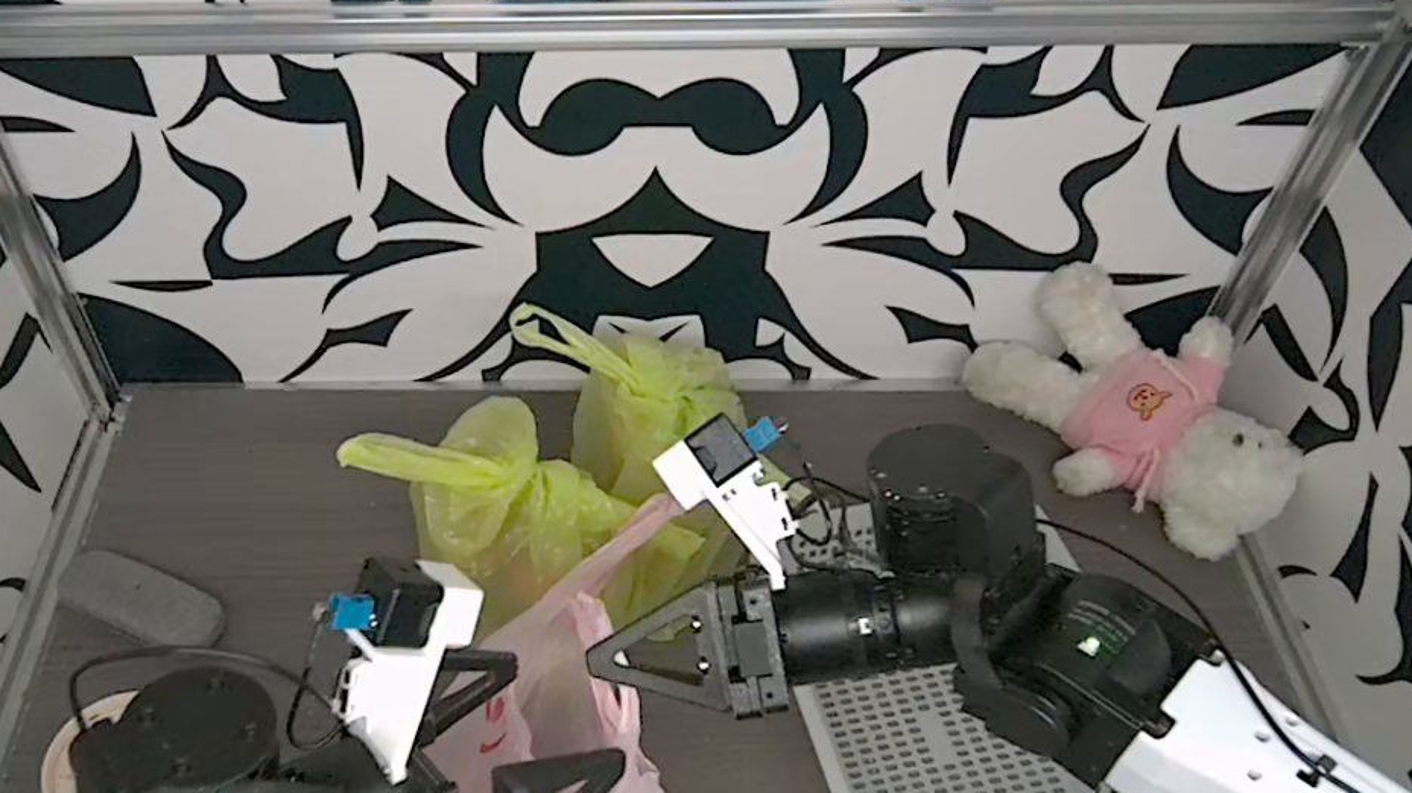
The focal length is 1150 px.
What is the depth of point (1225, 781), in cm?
46.4
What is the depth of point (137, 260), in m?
1.133
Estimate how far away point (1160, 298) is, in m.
1.186
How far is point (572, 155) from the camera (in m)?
1.064
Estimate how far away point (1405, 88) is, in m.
0.970
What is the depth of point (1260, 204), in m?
1.106
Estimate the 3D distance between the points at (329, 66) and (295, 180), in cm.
12.5
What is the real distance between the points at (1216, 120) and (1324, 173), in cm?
11.0
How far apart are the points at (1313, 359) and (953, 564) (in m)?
0.775
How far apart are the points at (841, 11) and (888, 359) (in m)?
0.409
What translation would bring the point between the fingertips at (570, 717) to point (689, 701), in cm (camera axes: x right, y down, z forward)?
6.0, -0.8, 0.4
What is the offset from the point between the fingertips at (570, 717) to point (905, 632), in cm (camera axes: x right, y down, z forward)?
16.1, -4.6, -2.7
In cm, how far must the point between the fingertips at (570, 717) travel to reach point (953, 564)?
20.1
